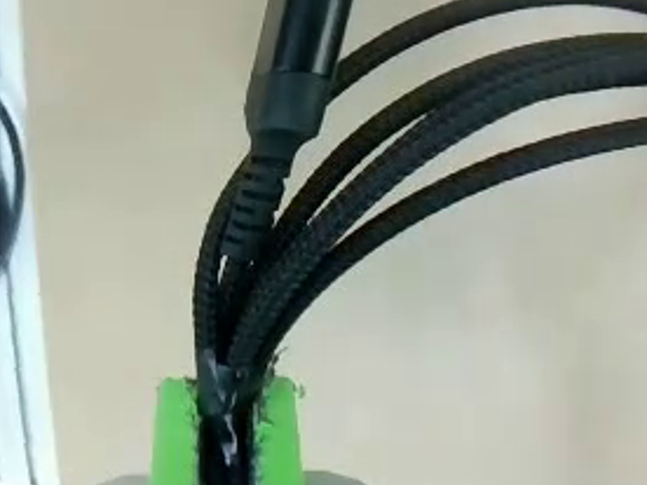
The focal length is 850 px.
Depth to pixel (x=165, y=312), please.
The depth is 34.5 cm.
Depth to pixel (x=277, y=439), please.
The depth is 12.6 cm.
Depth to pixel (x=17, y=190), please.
The depth is 47.3 cm.
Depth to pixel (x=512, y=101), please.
The depth is 12.6 cm.
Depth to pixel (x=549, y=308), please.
The depth is 33.5 cm.
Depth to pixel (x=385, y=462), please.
The depth is 36.9 cm.
